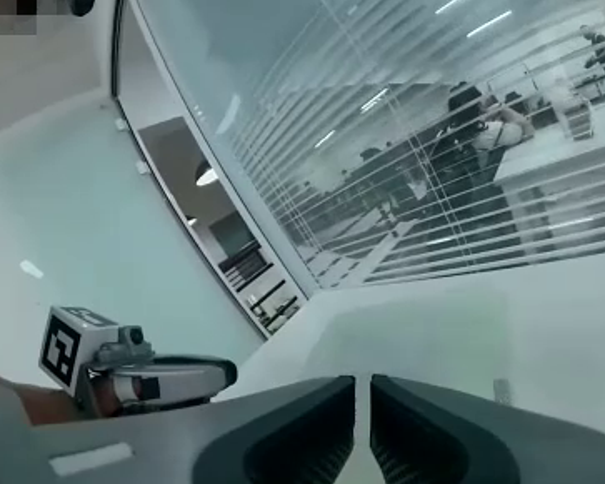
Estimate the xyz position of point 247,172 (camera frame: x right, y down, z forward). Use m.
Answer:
(-0.154, -0.190, 0.698)

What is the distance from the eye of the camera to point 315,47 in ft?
1.237

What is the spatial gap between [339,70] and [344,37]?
0.054 metres

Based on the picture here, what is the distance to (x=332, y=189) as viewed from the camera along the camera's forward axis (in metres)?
0.518

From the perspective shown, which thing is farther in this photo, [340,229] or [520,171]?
[340,229]

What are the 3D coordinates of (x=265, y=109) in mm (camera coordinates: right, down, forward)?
(-89, -291, 534)

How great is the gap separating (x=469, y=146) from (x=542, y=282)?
0.702 ft

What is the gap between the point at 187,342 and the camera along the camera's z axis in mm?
1326

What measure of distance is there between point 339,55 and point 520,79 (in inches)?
10.81

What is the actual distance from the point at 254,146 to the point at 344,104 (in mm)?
293

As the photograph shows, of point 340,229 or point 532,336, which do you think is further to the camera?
point 340,229

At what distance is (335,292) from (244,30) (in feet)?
2.129

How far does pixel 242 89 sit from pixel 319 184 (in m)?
0.293

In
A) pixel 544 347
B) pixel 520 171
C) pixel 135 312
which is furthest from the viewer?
pixel 135 312

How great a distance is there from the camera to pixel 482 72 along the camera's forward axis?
22.8 centimetres

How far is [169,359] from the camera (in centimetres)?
24.8

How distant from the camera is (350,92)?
14.95 inches

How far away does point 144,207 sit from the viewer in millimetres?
1417

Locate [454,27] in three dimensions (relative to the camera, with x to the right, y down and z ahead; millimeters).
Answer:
(172, -276, 224)

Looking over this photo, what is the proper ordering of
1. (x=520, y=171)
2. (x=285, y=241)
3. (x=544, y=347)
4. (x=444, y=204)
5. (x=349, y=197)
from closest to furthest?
(x=544, y=347)
(x=520, y=171)
(x=444, y=204)
(x=349, y=197)
(x=285, y=241)

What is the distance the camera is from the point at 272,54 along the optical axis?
44.4cm

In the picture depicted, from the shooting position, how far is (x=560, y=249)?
0.236 metres

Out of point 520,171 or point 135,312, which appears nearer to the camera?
point 520,171
